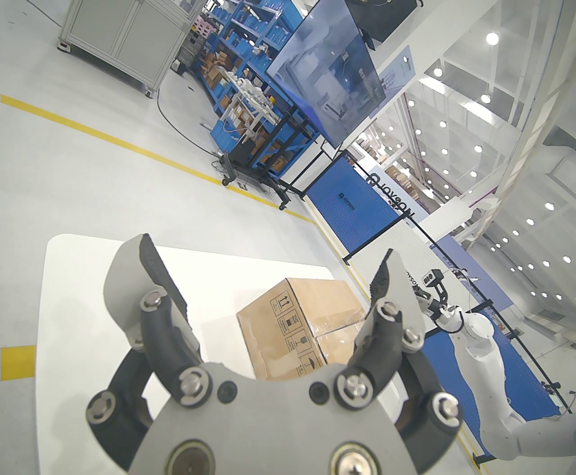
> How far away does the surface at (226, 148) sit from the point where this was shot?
2.81 m.
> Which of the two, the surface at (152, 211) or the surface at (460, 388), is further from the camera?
The surface at (460, 388).
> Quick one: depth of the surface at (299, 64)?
1.83 m.
